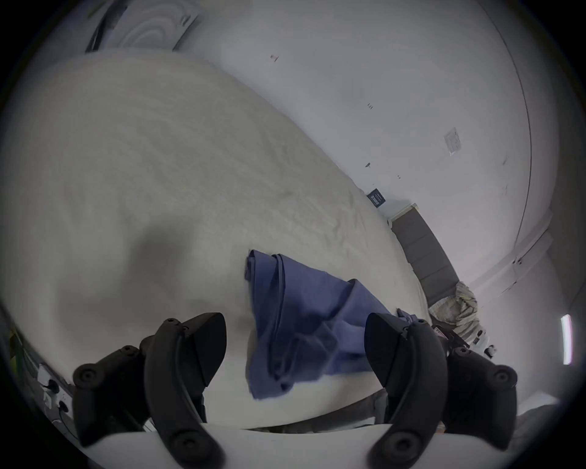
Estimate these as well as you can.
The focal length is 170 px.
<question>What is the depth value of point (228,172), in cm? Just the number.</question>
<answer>22.4</answer>
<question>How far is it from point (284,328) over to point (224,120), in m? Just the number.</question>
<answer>0.380</answer>
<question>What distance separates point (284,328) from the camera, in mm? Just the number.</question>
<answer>152</answer>
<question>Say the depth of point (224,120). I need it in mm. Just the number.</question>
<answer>292</answer>
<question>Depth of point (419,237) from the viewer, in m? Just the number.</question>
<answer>1.110</answer>
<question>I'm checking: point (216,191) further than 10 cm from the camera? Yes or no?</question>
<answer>yes</answer>
